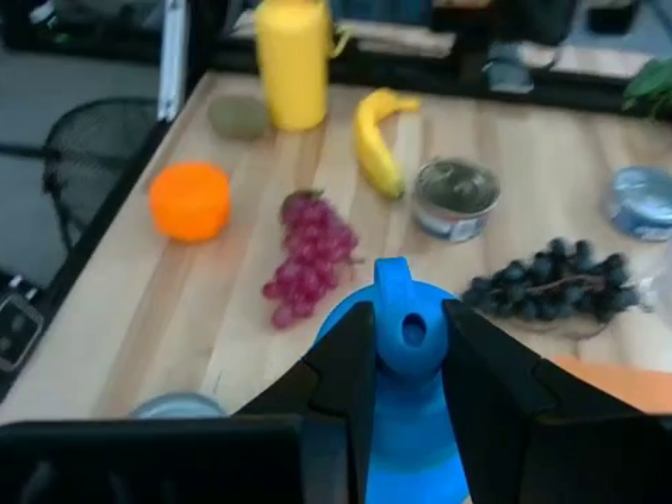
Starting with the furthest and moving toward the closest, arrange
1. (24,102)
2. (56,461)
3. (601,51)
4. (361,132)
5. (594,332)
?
(24,102)
(601,51)
(361,132)
(594,332)
(56,461)

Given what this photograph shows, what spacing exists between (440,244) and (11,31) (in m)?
0.652

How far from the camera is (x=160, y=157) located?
0.531m

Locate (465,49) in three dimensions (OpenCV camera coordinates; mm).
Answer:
(165, -257, 563)

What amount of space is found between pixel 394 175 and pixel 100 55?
481mm

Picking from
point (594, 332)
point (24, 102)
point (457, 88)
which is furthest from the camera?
point (24, 102)

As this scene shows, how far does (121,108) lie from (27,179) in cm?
86.4

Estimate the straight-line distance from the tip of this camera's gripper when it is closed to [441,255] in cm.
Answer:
34.7

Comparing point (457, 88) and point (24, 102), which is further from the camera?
point (24, 102)

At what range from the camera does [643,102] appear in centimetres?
57.4

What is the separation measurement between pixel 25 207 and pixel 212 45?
4.204ft

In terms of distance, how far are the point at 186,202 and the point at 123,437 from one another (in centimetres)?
39.9

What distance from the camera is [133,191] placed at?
0.499 meters

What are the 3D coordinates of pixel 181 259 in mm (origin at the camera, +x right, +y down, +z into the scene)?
(-144, 7, 441)

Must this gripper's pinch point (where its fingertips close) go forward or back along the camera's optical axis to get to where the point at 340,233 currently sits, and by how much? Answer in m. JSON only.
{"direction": "forward", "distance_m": 0.294}

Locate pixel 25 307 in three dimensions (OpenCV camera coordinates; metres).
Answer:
(-0.239, 0.043, 0.371)

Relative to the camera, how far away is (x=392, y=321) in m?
0.101

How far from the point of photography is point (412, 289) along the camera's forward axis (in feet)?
0.376

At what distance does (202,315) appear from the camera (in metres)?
0.404

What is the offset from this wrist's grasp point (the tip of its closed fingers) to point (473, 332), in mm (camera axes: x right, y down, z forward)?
(7, -2, -22)

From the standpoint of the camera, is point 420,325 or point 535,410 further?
point 420,325

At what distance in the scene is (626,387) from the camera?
0.302 m

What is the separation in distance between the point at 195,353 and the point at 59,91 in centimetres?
209.3

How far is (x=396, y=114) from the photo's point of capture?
1.932 feet

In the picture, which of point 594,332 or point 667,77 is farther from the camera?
point 667,77

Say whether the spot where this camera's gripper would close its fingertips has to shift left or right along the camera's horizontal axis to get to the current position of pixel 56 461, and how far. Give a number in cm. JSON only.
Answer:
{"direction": "left", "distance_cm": 4.1}

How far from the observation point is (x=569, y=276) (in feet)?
1.263
